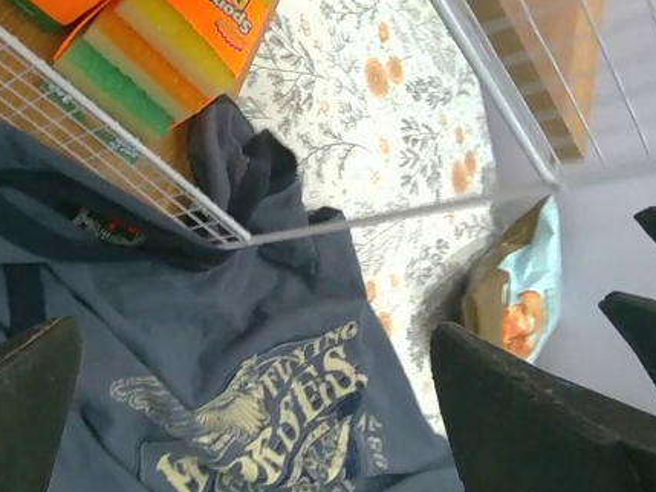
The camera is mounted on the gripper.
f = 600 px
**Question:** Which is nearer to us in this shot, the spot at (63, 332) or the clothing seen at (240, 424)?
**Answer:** spot at (63, 332)

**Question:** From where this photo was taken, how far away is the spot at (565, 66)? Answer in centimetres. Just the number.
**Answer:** 19.4

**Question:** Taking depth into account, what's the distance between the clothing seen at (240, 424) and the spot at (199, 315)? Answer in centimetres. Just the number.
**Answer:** 7.8

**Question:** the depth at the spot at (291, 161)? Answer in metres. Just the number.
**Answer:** 0.436

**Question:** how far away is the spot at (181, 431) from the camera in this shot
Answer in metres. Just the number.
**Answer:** 0.330

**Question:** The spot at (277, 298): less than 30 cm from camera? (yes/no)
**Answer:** no

